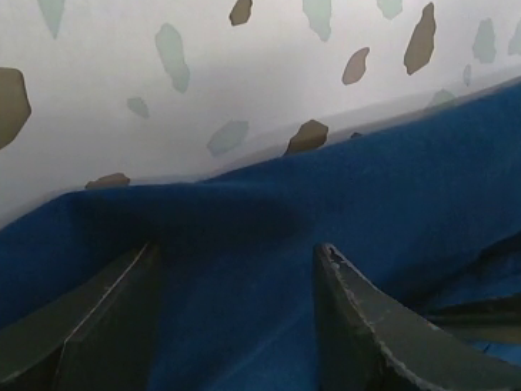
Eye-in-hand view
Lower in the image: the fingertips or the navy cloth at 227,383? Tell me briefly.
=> The navy cloth at 227,383 is lower in the image.
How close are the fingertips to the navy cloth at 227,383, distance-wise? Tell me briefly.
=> About 2.1 inches straight-line.
